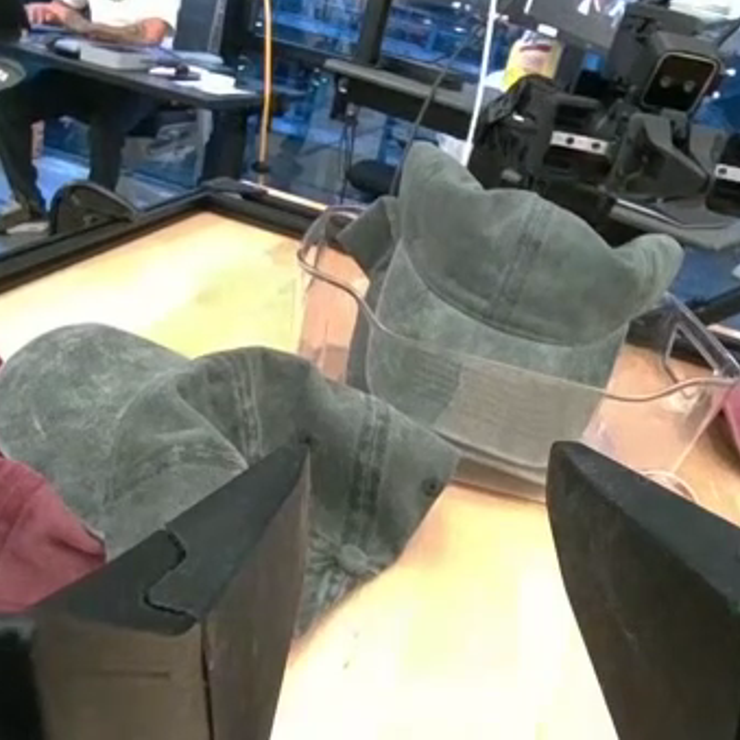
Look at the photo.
Does the grey-green hat lie left or right of the jaws?
Answer:
left
How far does the arm still need to advance before the fingertips are even with the grey-green hat?
Answer:
15.1 centimetres
